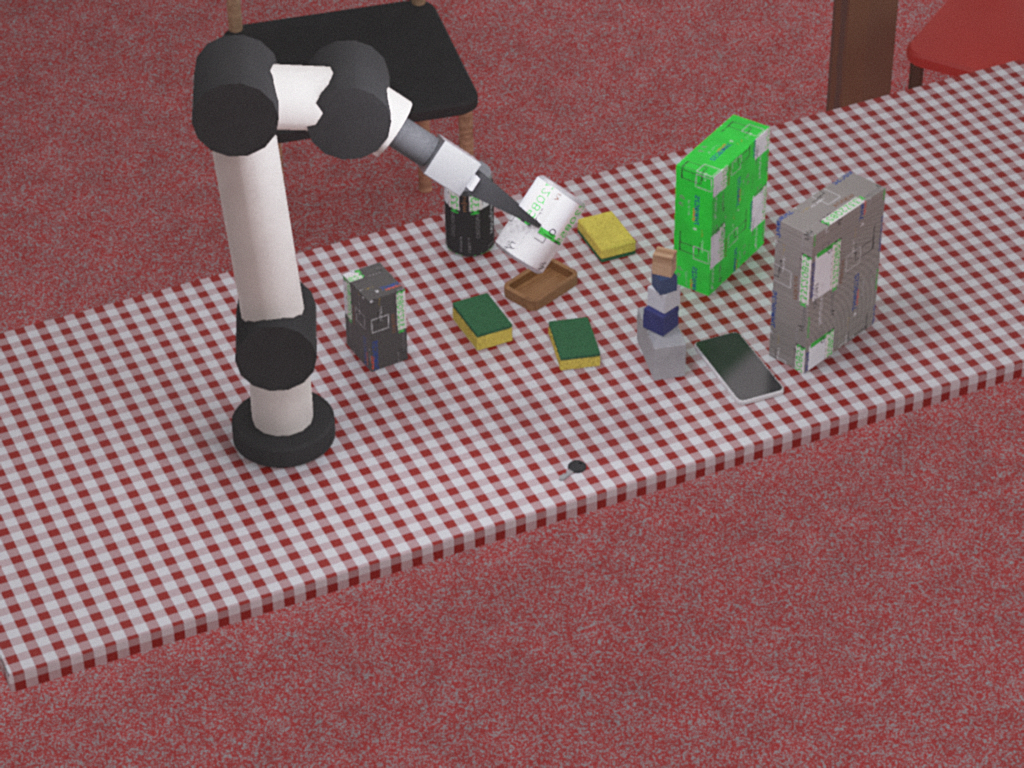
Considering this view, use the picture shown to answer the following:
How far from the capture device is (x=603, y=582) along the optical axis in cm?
492.5

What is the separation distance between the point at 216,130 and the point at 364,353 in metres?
0.581

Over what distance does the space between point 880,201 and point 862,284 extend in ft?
0.430

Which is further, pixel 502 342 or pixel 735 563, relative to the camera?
pixel 735 563

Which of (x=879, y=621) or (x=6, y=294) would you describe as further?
(x=6, y=294)

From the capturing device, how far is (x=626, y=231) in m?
4.121

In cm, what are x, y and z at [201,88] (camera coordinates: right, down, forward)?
(-38.2, -36.4, 339.1)

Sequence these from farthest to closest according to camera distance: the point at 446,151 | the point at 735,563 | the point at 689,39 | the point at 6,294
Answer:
the point at 689,39 → the point at 6,294 → the point at 735,563 → the point at 446,151

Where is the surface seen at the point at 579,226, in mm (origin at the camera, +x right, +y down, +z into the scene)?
(102, -237, 4147)

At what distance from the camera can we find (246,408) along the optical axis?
3.777m

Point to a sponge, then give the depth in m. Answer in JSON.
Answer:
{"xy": [574, 343], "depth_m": 3.904}

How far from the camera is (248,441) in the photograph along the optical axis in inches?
146.54

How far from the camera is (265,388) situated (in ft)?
11.996

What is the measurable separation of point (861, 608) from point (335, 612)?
92.9 cm

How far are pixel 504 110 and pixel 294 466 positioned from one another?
100.64 inches

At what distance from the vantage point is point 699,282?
4026 mm

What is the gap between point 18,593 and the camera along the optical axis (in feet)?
11.605

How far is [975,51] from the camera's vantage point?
215.13 inches
